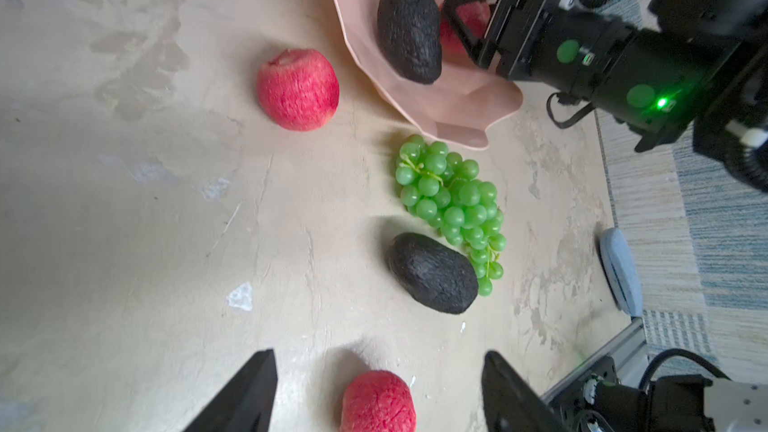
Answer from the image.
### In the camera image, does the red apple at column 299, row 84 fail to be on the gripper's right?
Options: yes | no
yes

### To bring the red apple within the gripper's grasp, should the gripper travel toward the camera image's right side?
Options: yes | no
no

